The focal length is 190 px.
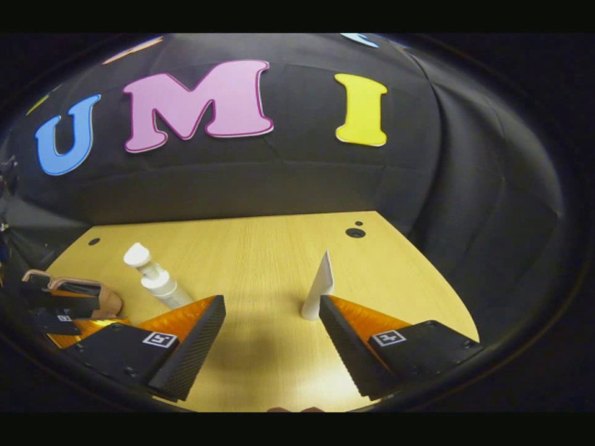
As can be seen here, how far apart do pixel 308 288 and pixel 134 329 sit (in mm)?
303

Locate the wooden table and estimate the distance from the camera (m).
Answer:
(255,248), 0.428 m

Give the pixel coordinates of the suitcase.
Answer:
(110, 301)

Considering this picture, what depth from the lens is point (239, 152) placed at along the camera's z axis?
420 millimetres

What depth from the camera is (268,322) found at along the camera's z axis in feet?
0.820

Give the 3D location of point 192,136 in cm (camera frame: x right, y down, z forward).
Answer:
(-23.8, -24.7, 35.0)

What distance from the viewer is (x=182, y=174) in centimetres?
41.3

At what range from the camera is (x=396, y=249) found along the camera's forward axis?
455 millimetres

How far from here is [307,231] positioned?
1.660 feet

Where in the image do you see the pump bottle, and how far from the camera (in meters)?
(155, 282), 0.171 meters

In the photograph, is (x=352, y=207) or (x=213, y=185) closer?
(x=213, y=185)

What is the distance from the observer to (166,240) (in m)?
0.428

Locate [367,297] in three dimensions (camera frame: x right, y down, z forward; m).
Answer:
(0.138, 0.151, 0.307)

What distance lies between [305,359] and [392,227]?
0.523m

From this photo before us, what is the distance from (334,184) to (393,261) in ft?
0.990

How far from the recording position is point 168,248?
400 mm

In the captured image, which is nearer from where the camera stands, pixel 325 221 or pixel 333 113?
pixel 333 113

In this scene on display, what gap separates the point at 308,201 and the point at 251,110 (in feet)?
1.142

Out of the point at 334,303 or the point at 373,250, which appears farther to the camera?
the point at 373,250

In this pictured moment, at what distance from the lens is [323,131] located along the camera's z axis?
16.83 inches
